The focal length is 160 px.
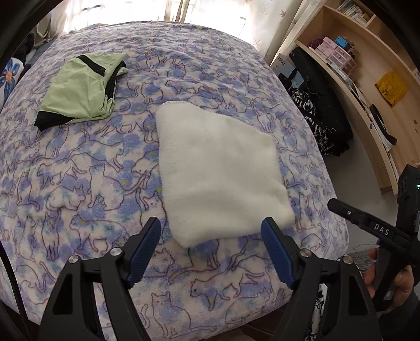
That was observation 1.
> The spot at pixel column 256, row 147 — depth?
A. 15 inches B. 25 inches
A
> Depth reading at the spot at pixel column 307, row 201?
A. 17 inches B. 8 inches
A
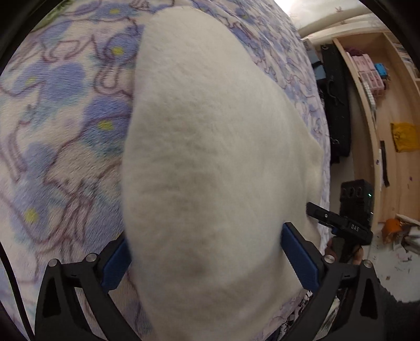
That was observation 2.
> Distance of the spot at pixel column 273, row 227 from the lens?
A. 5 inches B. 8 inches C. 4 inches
C
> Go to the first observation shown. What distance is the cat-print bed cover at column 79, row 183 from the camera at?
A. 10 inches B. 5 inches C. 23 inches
A
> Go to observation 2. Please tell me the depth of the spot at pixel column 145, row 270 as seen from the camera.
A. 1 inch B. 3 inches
B
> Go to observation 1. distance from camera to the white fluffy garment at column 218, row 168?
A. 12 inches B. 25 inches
A
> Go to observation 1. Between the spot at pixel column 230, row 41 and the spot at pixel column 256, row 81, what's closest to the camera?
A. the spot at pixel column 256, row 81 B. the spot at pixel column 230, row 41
A
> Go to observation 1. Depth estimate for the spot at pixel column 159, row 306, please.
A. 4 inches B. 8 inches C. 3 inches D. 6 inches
B
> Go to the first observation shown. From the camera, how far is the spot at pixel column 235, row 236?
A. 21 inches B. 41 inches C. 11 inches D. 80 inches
C
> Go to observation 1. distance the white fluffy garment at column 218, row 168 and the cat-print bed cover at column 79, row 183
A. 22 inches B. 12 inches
B
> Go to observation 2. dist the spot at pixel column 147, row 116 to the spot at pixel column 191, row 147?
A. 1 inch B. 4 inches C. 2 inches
A
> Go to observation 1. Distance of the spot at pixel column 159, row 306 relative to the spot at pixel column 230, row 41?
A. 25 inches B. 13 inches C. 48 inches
C
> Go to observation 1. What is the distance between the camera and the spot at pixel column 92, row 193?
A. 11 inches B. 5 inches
A
